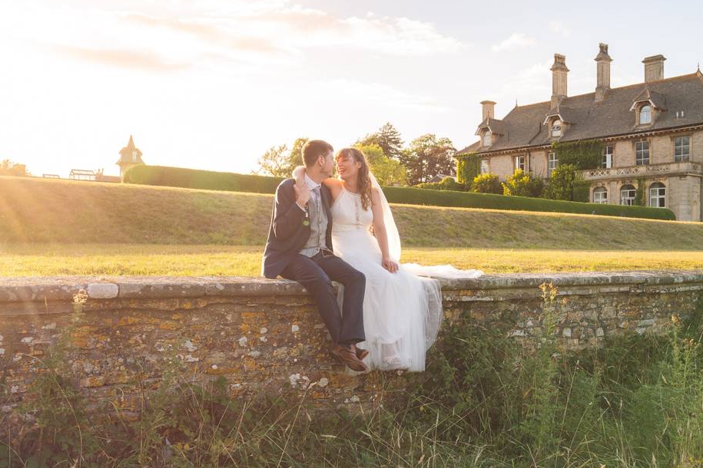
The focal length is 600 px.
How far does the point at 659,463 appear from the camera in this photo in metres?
4.87

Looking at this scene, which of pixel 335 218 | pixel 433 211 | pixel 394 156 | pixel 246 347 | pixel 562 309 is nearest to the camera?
pixel 246 347

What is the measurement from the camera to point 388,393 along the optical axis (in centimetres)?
528

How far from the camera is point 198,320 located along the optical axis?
4403mm

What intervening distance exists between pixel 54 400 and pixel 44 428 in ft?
0.58

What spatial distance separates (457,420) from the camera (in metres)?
5.15

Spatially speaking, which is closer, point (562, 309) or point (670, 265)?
point (562, 309)

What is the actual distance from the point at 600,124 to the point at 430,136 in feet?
107

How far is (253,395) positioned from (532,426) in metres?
2.23

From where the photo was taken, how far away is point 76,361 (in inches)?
158

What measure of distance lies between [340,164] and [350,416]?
2.19 m

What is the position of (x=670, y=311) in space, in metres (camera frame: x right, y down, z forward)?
(4.04, 0.98, 7.62)

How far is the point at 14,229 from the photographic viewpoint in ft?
42.3

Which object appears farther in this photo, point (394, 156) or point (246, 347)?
point (394, 156)

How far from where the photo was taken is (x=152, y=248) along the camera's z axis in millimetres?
11496

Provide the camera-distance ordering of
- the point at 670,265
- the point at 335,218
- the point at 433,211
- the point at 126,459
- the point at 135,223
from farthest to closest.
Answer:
the point at 433,211 > the point at 135,223 > the point at 670,265 > the point at 335,218 > the point at 126,459

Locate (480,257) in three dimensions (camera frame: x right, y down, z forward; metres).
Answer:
(2.48, 0.45, 11.55)

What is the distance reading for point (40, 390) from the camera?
3.70m

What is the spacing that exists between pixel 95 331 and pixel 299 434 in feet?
5.54

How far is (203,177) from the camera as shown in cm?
2421

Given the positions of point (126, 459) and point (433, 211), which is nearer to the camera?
point (126, 459)

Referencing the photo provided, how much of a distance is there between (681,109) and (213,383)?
138ft

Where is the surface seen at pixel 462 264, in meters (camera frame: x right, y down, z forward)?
(1.82, 0.50, 9.84)
